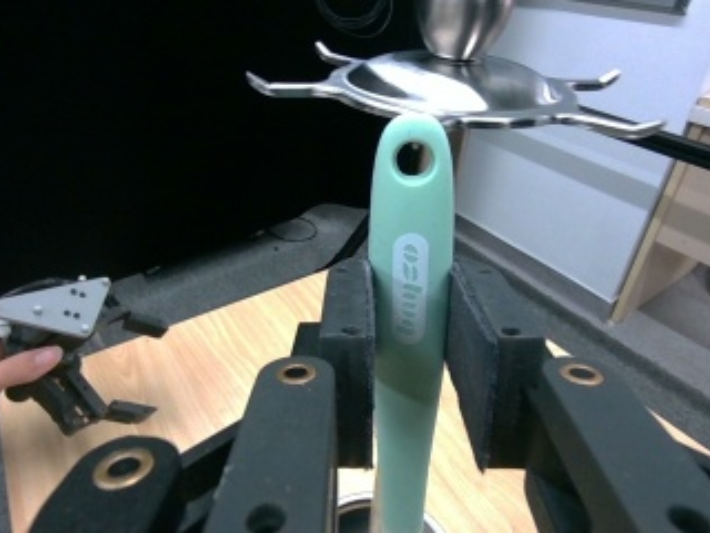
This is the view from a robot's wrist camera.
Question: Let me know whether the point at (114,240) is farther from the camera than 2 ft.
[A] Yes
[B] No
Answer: A

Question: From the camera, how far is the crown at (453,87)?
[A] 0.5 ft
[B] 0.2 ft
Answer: A

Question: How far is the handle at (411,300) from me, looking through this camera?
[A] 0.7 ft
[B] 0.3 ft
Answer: B

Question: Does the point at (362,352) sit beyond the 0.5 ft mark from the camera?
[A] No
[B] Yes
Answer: A

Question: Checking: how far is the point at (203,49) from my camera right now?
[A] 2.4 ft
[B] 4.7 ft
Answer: B

